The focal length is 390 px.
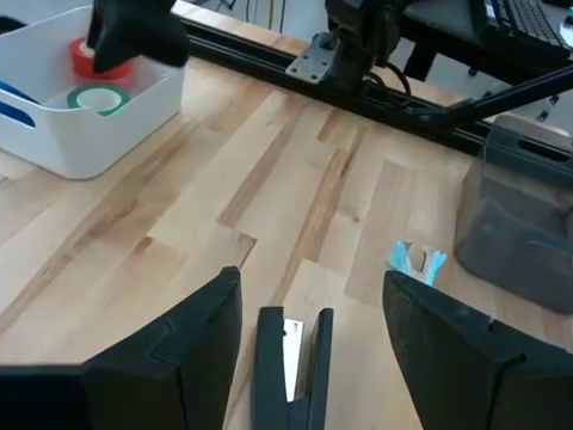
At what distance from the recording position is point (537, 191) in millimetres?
493

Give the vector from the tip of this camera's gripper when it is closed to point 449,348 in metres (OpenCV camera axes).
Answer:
(0.023, 0.005, -0.037)

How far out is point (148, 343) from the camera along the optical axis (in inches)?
2.54

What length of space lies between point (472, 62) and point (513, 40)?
0.305 ft

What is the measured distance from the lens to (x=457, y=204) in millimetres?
449

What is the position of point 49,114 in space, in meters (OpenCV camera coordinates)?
(-0.189, -0.081, 0.304)

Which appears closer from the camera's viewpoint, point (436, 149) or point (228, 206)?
point (228, 206)

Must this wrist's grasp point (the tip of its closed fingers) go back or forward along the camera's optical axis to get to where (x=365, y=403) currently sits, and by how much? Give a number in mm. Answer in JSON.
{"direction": "forward", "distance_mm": 161}

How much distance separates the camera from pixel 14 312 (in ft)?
0.870

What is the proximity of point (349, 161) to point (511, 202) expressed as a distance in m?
0.203

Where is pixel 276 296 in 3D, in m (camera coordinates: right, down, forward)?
(-0.008, 0.067, 0.316)

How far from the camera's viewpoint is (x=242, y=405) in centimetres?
25.3

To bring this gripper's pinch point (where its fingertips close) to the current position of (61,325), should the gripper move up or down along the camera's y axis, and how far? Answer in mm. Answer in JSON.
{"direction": "down", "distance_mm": 57}

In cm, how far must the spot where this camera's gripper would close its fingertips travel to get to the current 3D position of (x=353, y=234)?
27.9

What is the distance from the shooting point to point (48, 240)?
0.310 meters

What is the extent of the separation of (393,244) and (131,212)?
0.251m

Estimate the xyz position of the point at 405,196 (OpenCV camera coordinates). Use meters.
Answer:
(0.134, -0.021, 0.439)

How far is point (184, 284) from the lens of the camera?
1.009 ft

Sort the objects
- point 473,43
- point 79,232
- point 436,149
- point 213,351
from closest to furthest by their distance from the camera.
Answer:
point 213,351 < point 79,232 < point 436,149 < point 473,43

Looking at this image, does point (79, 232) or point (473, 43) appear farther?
point (473, 43)

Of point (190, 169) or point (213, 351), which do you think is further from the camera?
point (190, 169)

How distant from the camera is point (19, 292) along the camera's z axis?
0.906 ft

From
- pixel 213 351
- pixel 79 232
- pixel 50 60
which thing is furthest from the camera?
pixel 50 60

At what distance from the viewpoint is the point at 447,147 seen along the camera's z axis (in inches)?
21.03

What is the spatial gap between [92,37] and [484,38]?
1.973ft

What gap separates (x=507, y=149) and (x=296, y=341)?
0.384m

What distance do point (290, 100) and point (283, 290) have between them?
1.017ft
